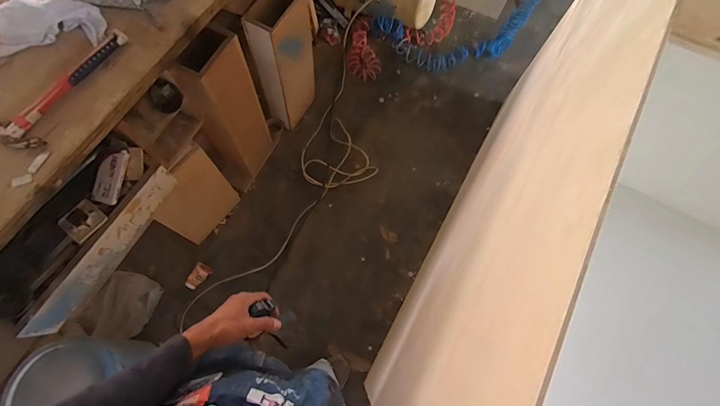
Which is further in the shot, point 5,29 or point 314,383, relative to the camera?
point 5,29

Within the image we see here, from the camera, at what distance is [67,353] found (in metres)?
1.024

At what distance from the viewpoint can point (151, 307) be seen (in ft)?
4.389

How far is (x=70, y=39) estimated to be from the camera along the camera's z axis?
765 mm

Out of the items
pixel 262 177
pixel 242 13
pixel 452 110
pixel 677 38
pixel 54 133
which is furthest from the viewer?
pixel 452 110

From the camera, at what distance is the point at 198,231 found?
4.584 feet

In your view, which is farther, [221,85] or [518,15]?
[518,15]

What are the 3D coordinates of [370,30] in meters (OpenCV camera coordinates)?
(0.047, -0.818, 1.686)

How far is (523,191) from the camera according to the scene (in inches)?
23.56

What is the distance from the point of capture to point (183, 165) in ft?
3.548

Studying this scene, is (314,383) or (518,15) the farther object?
(518,15)

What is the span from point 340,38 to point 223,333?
156.5 centimetres

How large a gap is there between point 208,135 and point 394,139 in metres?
0.796

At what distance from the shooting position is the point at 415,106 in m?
1.685

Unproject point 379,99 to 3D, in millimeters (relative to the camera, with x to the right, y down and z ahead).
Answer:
(88, -489, 1683)

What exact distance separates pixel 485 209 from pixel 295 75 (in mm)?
907

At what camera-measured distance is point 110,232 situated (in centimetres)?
82.3

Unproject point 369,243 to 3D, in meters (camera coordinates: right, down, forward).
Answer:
(0.035, 0.164, 1.471)

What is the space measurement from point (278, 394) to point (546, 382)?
1.228ft

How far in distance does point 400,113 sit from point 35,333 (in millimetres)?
1476

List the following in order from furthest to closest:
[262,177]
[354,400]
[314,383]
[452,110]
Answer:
[452,110]
[262,177]
[354,400]
[314,383]

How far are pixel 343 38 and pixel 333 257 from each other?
1.058 meters

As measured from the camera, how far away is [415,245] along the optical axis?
4.755ft
